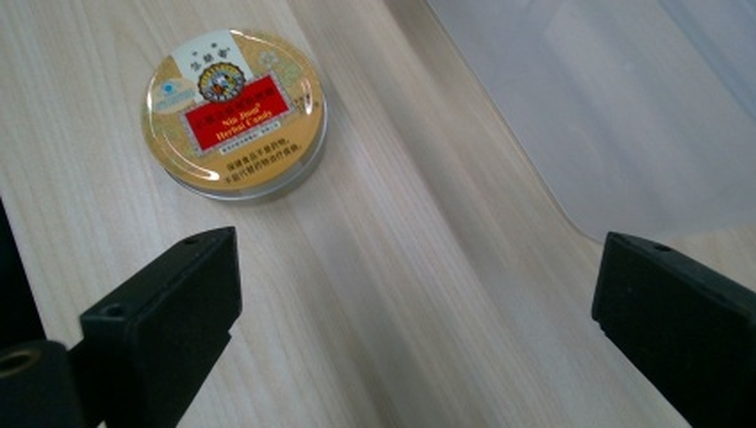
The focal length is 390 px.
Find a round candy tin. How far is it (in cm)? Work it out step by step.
Location: (234, 113)
Edge pixels: (143, 115), (325, 115)
Span in pixels = 325 - 143 = 182 px
True span ≈ 7.0 cm
Distance = focal length * true span / span in pixels = 390 * 7.0 / 182 = 15.0 cm
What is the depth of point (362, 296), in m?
0.157
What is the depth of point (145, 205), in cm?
16.2
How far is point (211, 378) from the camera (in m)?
0.147
